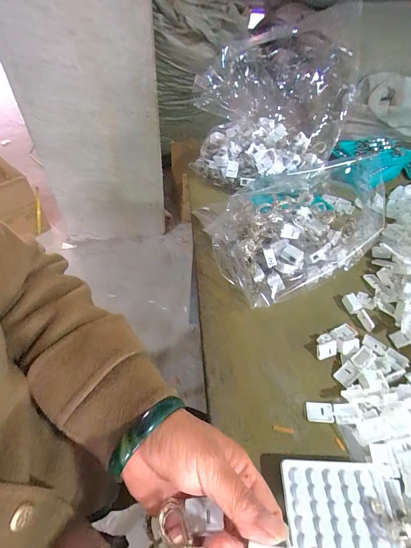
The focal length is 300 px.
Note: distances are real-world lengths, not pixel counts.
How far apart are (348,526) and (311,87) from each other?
0.571 metres

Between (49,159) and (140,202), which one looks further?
(140,202)

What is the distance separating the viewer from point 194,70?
1112mm

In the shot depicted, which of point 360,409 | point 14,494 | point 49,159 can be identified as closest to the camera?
point 14,494

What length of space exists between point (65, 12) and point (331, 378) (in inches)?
38.65

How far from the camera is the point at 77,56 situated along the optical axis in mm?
793

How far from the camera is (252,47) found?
44.6 centimetres

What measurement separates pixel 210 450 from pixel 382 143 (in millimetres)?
664

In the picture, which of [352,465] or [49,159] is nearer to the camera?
[352,465]

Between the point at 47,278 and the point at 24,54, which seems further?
the point at 24,54

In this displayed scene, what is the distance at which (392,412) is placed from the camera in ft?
1.020

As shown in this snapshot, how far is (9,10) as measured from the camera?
0.702 m

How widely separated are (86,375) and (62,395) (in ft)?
0.081

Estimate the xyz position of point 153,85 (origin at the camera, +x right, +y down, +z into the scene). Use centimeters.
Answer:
(-15.3, -55.4, 86.8)

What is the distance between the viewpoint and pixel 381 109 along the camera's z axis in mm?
1488

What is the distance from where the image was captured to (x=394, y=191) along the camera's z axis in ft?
1.914

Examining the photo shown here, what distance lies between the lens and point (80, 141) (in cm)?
100.9

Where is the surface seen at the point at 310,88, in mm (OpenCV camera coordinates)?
(172, -303, 485)

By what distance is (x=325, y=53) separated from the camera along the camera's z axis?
0.477 meters

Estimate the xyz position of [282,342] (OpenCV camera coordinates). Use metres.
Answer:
(0.100, 0.088, 0.380)

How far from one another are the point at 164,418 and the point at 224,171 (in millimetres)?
432

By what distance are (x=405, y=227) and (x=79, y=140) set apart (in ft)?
3.256

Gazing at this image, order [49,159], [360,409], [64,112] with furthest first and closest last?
[49,159], [64,112], [360,409]
